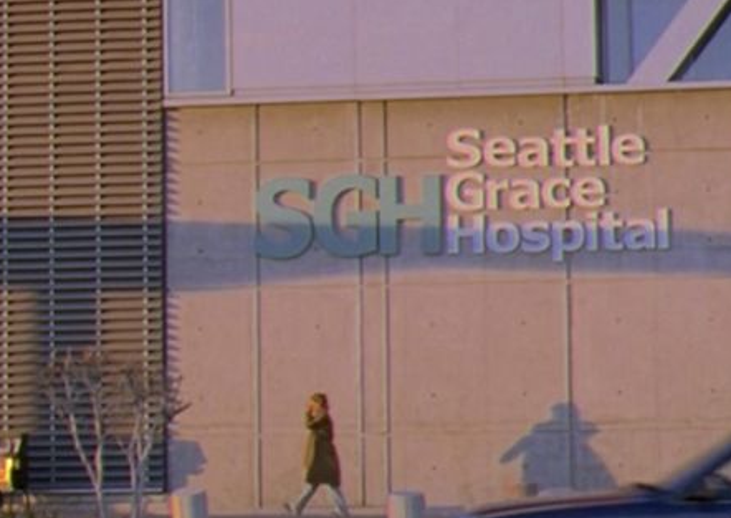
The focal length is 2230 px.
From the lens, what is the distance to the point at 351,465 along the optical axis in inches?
1204

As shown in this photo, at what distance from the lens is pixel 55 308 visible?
31359mm

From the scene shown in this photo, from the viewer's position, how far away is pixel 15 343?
1237 inches

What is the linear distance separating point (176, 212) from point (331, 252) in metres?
2.27

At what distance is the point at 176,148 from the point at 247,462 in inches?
177

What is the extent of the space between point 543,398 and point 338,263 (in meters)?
3.37

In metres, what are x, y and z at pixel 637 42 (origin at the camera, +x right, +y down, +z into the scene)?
(3.75, -2.99, 30.76)

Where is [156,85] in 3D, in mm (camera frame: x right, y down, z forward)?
(-2932, -2433, 31229)

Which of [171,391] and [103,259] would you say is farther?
[103,259]

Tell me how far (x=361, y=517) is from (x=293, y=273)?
11.7 ft

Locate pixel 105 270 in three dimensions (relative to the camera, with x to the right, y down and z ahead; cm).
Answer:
(-364, 16, 3120)

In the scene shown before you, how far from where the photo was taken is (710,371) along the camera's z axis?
3010 cm

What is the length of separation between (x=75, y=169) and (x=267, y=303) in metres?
3.36

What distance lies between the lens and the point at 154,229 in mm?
31153

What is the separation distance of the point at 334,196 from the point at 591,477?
205 inches

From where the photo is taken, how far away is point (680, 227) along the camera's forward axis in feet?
99.7

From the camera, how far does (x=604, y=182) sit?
30.6 metres

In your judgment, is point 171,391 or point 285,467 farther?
point 285,467

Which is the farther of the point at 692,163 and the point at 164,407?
the point at 692,163

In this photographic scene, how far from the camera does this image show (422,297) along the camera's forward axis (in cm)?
3068

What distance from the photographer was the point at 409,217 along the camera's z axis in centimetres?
3081
